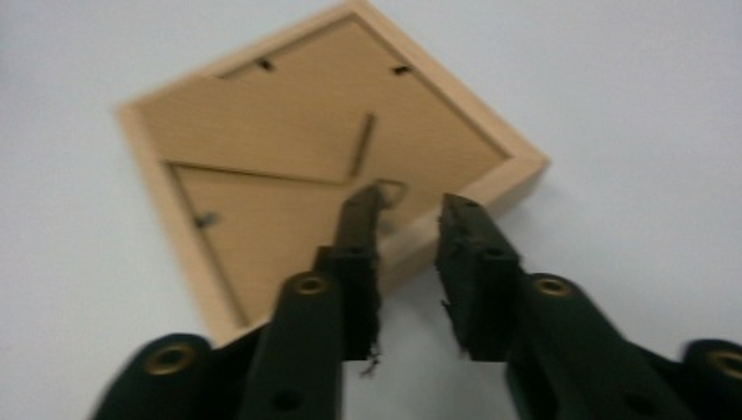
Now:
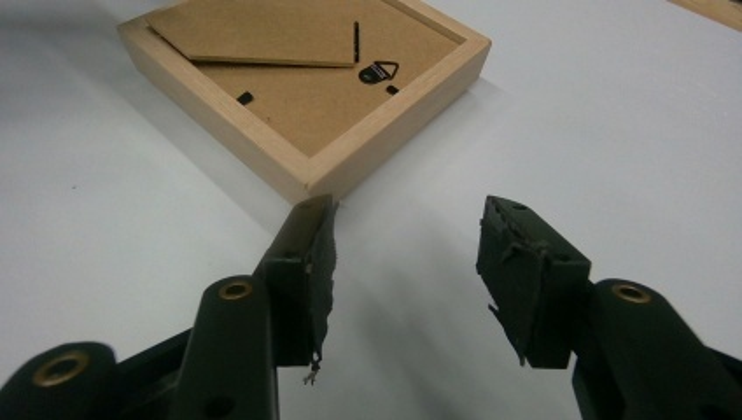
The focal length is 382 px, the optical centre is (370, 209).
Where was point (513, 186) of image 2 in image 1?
hidden
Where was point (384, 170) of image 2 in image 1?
hidden
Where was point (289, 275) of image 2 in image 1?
on the gripper
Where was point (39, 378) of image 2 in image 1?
on the gripper
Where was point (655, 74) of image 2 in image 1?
[677, 67]
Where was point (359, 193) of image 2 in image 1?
hidden
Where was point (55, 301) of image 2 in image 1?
out of view
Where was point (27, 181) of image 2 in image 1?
out of view
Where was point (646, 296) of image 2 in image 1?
on the gripper
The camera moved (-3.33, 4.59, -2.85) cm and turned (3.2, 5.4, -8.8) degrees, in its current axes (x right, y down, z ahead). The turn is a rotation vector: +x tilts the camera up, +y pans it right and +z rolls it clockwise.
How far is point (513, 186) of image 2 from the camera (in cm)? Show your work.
Match in image 1: hidden, so can't triangulate
Estimated depth ≈ 17.3 cm
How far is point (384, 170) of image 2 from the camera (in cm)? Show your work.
Match in image 1: hidden, so can't triangulate
Estimated depth ≈ 17.2 cm
